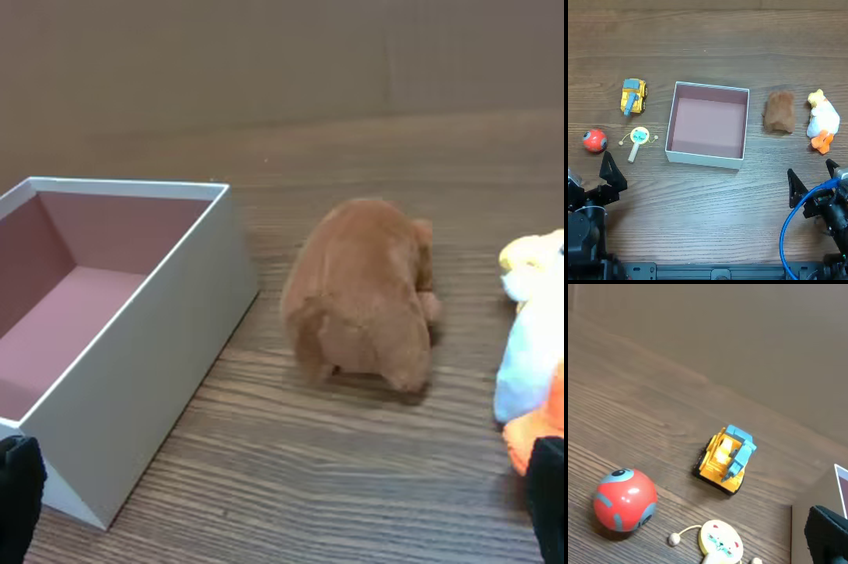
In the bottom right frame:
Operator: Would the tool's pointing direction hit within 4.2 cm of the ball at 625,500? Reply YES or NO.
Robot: NO.
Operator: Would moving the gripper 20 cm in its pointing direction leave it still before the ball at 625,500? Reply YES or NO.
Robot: NO.
